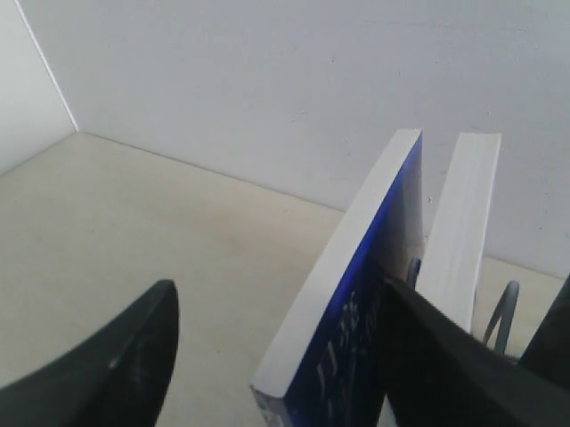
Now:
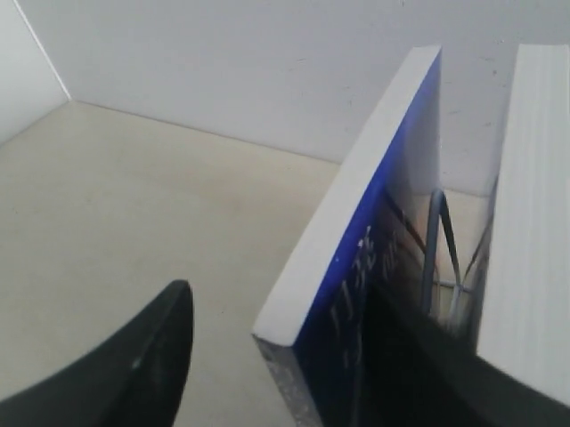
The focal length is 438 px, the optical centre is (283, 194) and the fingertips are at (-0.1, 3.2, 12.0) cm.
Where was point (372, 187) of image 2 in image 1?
[357, 256]
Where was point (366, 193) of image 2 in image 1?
[352, 262]
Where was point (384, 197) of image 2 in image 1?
[367, 263]
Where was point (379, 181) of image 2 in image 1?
[364, 250]
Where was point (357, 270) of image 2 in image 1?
[342, 331]
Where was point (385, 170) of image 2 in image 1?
[369, 240]
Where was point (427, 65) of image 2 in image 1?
[409, 146]
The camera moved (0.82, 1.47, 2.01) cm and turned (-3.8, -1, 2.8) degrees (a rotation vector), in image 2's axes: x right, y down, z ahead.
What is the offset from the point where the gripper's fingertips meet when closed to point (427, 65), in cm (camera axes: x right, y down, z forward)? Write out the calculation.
In image 1: (409, 146)
Lens distortion: small
Corrected for the turn = (409, 146) rotated by (3.8, 1, -2.8) degrees = (415, 110)
Shift in y = 110 - 65 = 45 px
Pixels from centre = 110 - 194 = -84 px
Depth = (focal length * move down - pixels from centre * move ahead) / shift = (438 * 1.47 - (-84) * 2.01) / 45 = (643.86 - (-168.84)) / 45 = 812.7 / 45 = 18.1 cm
Right of the camera = (x - centre x) * depth / focal length = (427 - 283) * 18.1 / 438 = 6.0 cm
Down from the camera = (y - centre y) * depth / focal length = (65 - 194) * 18.1 / 438 = -5.3 cm
Offset = (right, down, depth) - fingertips = (6.0, -5.3, 18.1) - (-0.1, 3.2, 12.0) = (6.1, -8.5, 6.1) cm
If I closed now, would that point be between the fingertips? no
